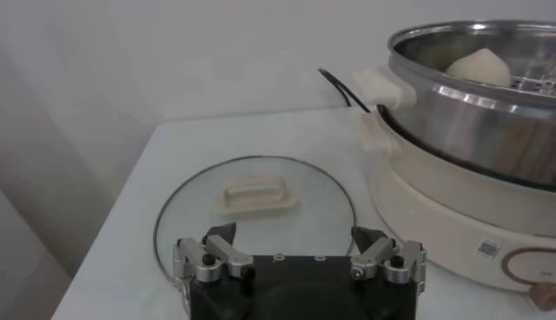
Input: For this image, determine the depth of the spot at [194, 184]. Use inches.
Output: I'd estimate 18.0 in.
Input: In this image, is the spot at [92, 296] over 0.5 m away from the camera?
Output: no
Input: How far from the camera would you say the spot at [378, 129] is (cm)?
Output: The spot at [378, 129] sits about 33.1 cm away.
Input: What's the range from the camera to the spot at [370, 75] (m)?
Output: I'd say 0.311 m.
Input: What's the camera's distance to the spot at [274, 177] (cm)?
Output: Looks like 37.6 cm.
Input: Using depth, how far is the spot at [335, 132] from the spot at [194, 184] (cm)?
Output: Close to 29.1 cm.
